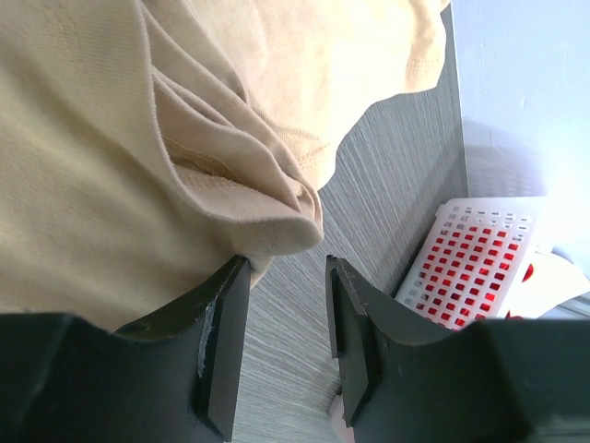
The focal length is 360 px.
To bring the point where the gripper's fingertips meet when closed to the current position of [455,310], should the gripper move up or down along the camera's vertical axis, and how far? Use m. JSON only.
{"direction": "down", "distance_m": 0.063}

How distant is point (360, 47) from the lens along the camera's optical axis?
0.651ft

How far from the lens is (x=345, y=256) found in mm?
288

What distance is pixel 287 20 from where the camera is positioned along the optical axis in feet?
0.511

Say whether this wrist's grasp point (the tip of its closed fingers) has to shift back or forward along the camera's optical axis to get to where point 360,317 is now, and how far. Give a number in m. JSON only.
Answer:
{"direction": "back", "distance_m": 0.065}

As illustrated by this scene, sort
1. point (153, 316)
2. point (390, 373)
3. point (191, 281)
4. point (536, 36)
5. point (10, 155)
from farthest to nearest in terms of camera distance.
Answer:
point (536, 36) → point (191, 281) → point (10, 155) → point (153, 316) → point (390, 373)

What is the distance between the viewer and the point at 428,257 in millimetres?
379

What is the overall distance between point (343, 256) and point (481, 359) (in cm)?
25.1

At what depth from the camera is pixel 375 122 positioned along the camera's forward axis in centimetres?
26.2

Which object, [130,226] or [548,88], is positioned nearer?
[130,226]

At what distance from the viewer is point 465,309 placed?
1.068 feet

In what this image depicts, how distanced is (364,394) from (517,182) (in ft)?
1.375

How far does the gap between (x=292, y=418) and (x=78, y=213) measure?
258 mm

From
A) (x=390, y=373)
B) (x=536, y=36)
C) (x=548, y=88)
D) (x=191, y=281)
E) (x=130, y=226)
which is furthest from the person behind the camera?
(x=548, y=88)

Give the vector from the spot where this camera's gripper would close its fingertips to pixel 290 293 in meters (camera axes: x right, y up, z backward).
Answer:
(-0.001, -0.031, -0.099)

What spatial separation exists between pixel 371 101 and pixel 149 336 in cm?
21.3

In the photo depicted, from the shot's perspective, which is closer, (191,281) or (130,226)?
(130,226)

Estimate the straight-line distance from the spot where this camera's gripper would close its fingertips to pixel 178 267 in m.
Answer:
0.049

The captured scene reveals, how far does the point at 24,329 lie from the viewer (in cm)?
3.4

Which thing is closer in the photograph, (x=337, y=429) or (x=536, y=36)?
(x=536, y=36)

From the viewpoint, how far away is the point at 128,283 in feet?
0.473

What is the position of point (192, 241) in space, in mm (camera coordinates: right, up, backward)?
(-45, -9, -156)

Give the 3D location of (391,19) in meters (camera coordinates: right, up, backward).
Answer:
(0.056, 0.120, -0.213)

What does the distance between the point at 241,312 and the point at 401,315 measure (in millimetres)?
57

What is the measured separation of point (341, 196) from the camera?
0.259 m

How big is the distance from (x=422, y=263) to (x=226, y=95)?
0.298 metres

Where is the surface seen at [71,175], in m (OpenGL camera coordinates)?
(-0.080, 0.016, -0.127)
